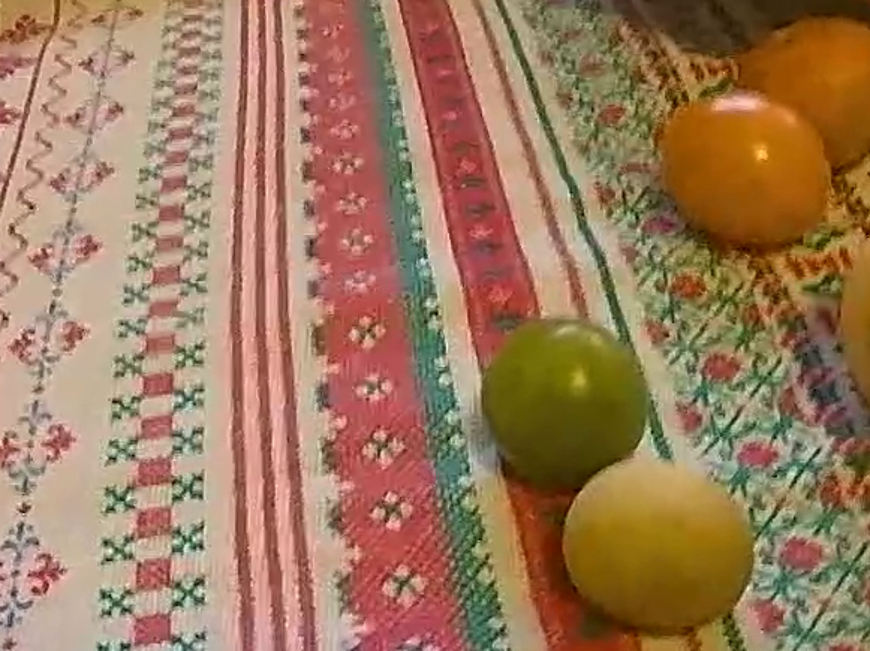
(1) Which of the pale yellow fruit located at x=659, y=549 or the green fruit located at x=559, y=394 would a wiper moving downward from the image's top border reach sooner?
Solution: The green fruit.
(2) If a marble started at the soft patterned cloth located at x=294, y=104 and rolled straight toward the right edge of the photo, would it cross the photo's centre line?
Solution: Yes.
